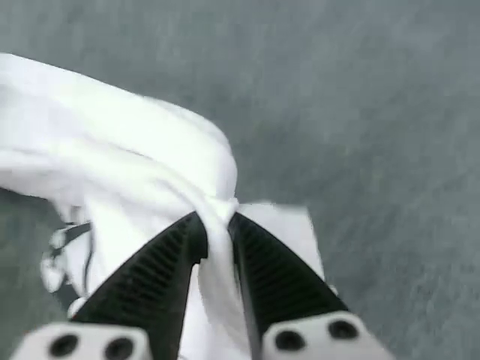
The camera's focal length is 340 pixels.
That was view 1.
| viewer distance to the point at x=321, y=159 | 28.0cm |
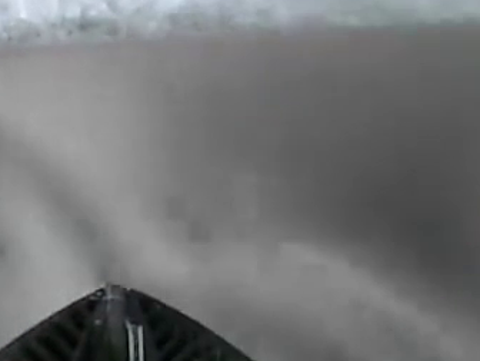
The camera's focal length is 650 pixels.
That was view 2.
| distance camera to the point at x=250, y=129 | 13.4cm |
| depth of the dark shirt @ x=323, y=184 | 13.9cm |
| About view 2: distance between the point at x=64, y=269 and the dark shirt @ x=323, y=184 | 5.9cm |
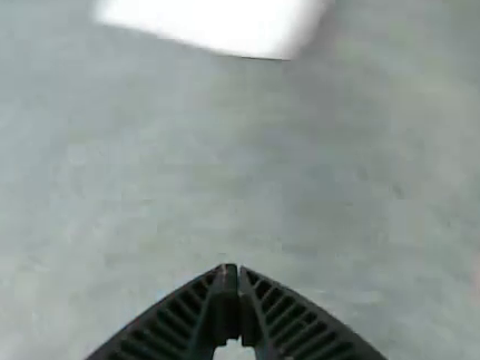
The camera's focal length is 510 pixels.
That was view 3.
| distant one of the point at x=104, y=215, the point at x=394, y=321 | The point at x=104, y=215 |
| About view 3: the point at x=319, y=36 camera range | 34.0cm |
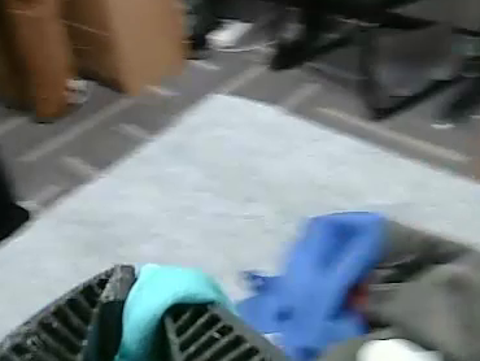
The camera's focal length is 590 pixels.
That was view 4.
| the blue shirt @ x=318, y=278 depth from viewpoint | 37.6cm |
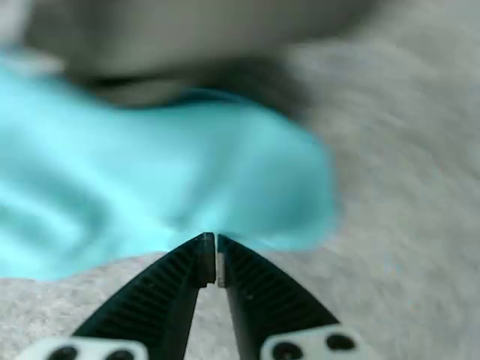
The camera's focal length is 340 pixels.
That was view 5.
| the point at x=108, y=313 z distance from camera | 8.7cm |
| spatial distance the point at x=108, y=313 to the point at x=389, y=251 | 13.7cm |
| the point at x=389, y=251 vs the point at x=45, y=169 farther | The point at x=389, y=251 |
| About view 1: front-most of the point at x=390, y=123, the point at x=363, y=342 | The point at x=363, y=342 |
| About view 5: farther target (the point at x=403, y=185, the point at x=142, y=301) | The point at x=403, y=185 |
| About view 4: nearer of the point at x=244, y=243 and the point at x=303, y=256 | The point at x=303, y=256 |
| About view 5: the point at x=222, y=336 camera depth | 19.9cm |
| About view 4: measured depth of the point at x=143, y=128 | 201.8cm |
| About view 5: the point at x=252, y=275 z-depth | 10.5cm |
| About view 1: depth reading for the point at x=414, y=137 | 30.2cm |
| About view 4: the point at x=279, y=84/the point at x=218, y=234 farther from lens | The point at x=279, y=84 |
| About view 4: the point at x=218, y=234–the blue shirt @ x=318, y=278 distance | 15.5cm |
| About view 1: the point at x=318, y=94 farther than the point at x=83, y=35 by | 3.8cm |
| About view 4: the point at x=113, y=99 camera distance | 218.9cm |
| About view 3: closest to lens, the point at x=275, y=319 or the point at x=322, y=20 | The point at x=275, y=319 |
